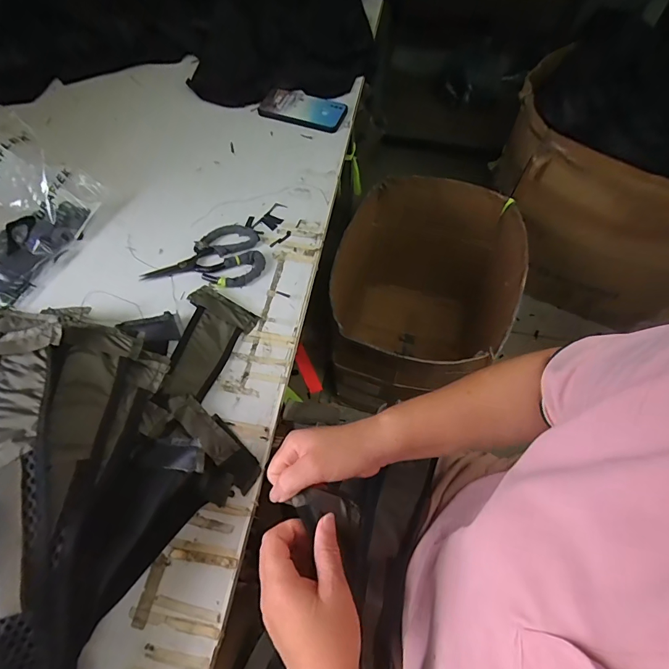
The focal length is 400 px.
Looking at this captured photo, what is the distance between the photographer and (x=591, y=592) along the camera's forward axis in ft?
0.727

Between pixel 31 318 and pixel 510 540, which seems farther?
pixel 31 318

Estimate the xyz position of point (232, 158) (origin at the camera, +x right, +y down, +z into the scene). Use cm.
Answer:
(-18.2, -31.6, 72.2)

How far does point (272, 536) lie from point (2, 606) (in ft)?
0.728

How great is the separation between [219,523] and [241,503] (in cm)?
3.0

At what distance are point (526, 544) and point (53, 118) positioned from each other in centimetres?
98.5

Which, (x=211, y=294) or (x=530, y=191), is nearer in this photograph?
(x=211, y=294)

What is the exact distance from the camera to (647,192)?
3.196 ft

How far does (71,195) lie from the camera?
0.647 meters

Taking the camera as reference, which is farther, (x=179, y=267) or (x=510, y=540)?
(x=179, y=267)

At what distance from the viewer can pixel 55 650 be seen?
339 millimetres

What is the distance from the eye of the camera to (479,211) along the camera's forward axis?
105.4 cm

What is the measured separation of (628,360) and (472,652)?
8.95 inches

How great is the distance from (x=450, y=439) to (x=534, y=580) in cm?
14.5

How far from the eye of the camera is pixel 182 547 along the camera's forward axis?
0.449 m

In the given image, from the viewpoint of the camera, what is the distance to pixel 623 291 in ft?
3.998

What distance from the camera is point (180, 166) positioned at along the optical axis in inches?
28.35

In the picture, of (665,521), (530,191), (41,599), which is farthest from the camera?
(530,191)

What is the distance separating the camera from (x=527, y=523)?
0.278 meters

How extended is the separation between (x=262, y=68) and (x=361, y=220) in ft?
1.495

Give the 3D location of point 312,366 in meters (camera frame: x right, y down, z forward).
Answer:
(-0.062, 0.090, 1.144)

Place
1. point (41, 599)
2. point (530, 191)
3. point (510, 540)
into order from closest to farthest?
point (510, 540) → point (41, 599) → point (530, 191)

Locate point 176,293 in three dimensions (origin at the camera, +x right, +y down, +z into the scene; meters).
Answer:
(-0.234, -0.061, 0.596)
